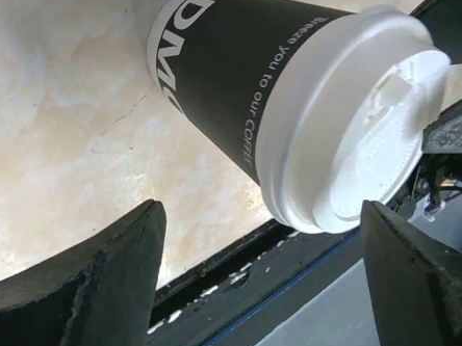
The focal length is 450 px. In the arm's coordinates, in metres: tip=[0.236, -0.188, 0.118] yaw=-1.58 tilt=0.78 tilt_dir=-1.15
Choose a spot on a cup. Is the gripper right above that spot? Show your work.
Cup: pixel (250, 81)
Where the gripper would land: (111, 103)
Error right in the image ≈ 0.017 m
Error up in the image ≈ 0.034 m
Image right, in the arm's axes = (cos(yaw), sin(yaw)) = (cos(-1.58), sin(-1.58)) = (-0.009, -1.000)
Image up, in the arm's axes = (-sin(yaw), cos(yaw)) = (1.000, -0.009)
Move = error right × image right + error up × image up = 0.017 × (-0.009, -1.000) + 0.034 × (1.000, -0.009) = (0.034, -0.017) m
Goal = tip + move = (0.236, -0.188) + (0.034, -0.017) = (0.270, -0.205) m
Distance to move = √(0.034² + (-0.017)²) = 0.038 m
Lined up (within 0.02 m)? 0.038 ≥ 0.02, so no
